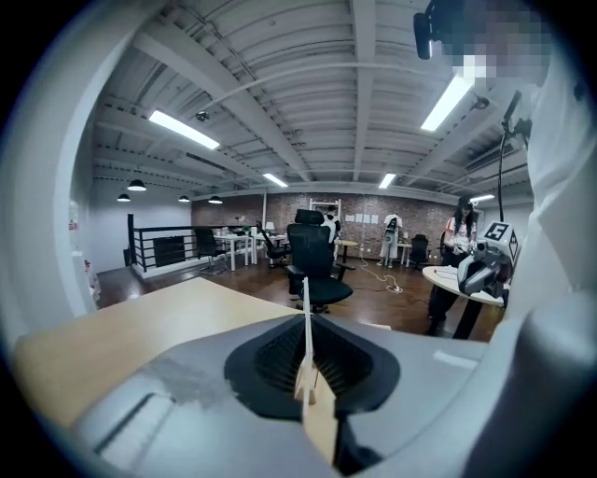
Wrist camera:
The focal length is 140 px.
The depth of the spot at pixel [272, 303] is 0.53 m.
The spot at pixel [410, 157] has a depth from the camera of 2.37 m.
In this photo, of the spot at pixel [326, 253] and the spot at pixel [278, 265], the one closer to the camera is the spot at pixel [326, 253].
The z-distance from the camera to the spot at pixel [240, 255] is 4.11 m.
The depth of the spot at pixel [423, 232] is 3.63 m.
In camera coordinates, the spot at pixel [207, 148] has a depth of 2.43 m.
